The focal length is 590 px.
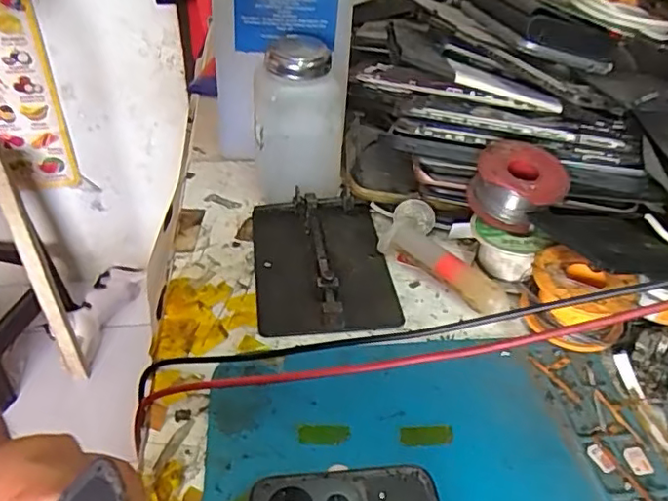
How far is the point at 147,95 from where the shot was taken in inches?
56.57

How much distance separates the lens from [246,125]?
1.581ft

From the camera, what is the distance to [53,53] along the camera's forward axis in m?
1.359

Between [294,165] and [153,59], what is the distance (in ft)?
3.741

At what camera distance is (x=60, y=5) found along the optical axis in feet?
4.329

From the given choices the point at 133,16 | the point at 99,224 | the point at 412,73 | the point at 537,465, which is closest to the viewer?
the point at 537,465

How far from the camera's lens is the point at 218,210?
410 mm

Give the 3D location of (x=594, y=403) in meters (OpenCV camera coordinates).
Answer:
(0.125, 0.073, 0.286)

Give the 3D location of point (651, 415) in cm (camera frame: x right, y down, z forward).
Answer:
(15.1, 7.8, 28.3)

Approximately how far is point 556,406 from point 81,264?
1.637 m

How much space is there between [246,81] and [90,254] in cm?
139.5

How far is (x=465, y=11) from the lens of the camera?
487 mm

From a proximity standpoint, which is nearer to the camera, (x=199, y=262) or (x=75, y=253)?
(x=199, y=262)

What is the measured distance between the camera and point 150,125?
1.488 m

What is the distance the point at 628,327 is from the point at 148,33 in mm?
1306

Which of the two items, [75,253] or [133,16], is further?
[75,253]

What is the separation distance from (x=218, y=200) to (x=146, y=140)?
1.205 m

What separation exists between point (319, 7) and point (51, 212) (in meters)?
1.417

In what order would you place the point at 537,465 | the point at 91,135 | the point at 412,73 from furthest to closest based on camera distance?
the point at 91,135
the point at 412,73
the point at 537,465

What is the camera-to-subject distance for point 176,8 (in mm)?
1330

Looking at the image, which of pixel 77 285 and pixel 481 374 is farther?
pixel 77 285

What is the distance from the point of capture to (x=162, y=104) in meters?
1.446

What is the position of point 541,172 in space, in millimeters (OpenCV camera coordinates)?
(121, -46, 350)
